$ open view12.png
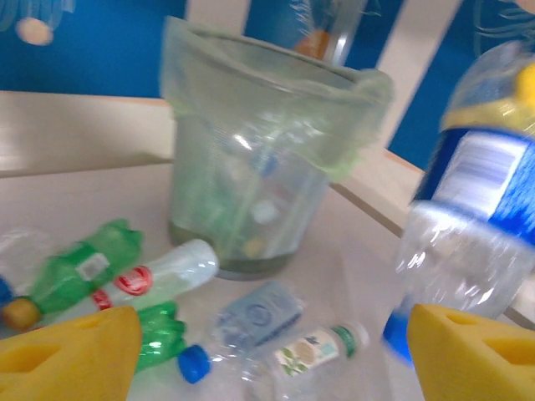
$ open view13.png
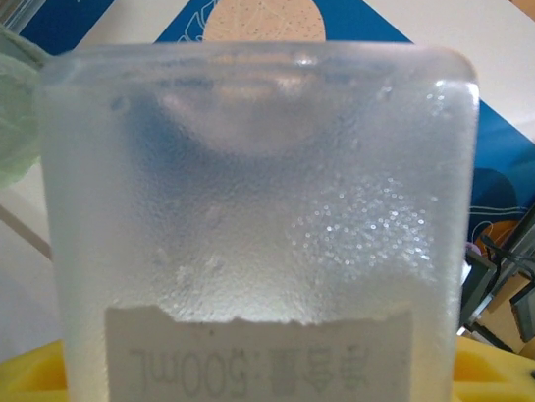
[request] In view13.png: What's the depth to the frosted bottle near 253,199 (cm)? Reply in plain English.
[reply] About 3.9 centimetres.
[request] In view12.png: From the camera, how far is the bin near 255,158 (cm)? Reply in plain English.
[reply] About 35.9 centimetres.
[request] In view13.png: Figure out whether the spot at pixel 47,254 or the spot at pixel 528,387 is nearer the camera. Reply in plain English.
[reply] It looks like the spot at pixel 528,387 is nearer.
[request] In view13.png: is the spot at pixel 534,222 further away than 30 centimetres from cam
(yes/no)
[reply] yes
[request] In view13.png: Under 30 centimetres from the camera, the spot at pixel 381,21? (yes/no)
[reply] no
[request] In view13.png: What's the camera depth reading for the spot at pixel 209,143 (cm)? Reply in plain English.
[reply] I'd estimate 3.9 centimetres.
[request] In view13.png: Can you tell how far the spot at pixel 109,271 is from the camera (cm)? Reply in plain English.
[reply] Depth: 4.5 centimetres.
